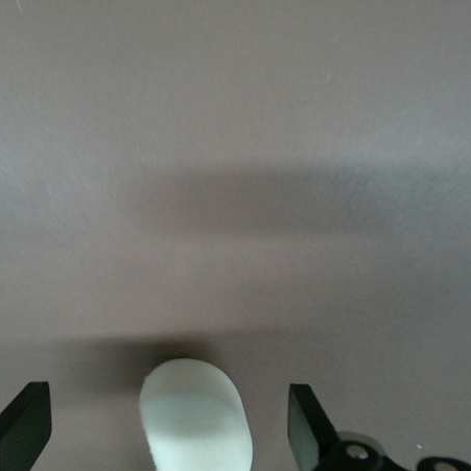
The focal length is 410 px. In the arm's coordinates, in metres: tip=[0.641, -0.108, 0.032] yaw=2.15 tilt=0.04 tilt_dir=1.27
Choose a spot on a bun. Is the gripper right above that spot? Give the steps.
Bun: pixel (196, 428)
Where the gripper would land: (169, 394)
Offset right in the image ≈ 0.012 m
Offset up in the image ≈ -0.011 m
Image right, in the arm's axes = (cos(yaw), sin(yaw)) = (cos(2.15), sin(2.15)) = (-0.547, 0.837)
Image up, in the arm's axes = (-sin(yaw), cos(yaw)) = (-0.837, -0.547)
Move = offset right × image right + offset up × image up = 0.012 × (-0.547, 0.837) + (-0.011) × (-0.837, -0.547) = (0.003, 0.016) m
New position = tip + move = (0.641, -0.108) + (0.003, 0.016) = (0.644, -0.092) m
Length of the move = √(0.003² + 0.016²) = 0.016 m
Lined up (within 0.02 m)? 0.016 < 0.02, so yes
